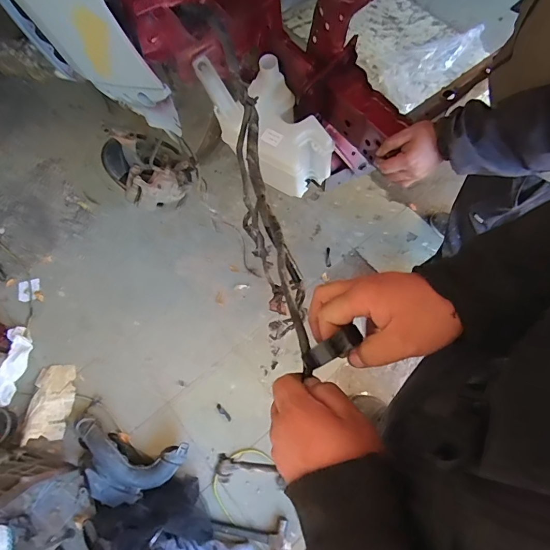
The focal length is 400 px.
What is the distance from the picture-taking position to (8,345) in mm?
1455

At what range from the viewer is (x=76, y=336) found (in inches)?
59.74

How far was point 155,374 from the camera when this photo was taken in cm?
145.0

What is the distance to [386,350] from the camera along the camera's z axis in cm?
34.6

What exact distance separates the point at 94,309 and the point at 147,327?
0.232 meters

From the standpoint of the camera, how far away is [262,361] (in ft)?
4.673

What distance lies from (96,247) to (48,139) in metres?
0.668

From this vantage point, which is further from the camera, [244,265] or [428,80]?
[428,80]

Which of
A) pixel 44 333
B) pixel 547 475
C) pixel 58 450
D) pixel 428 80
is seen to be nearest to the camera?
pixel 547 475

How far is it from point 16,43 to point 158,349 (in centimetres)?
120.5

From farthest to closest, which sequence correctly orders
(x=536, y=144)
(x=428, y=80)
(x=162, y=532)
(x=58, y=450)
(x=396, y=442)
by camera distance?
(x=428, y=80)
(x=58, y=450)
(x=162, y=532)
(x=536, y=144)
(x=396, y=442)

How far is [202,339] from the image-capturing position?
4.833 feet

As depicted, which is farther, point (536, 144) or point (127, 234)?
point (127, 234)

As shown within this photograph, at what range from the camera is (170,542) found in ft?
3.893

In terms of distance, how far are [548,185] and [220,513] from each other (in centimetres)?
127.3

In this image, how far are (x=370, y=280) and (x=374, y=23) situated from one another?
213.8cm

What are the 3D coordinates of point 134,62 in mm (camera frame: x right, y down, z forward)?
(-201, -304, 568)

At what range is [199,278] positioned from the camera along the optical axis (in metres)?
1.565

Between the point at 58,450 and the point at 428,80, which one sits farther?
the point at 428,80

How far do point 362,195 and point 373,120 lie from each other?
3.082 feet

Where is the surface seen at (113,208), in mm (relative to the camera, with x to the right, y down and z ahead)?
(-698, -286, 1716)

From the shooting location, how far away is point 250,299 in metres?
1.519

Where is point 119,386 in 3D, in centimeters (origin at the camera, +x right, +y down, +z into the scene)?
(-56.3, 40.3, 144.0)
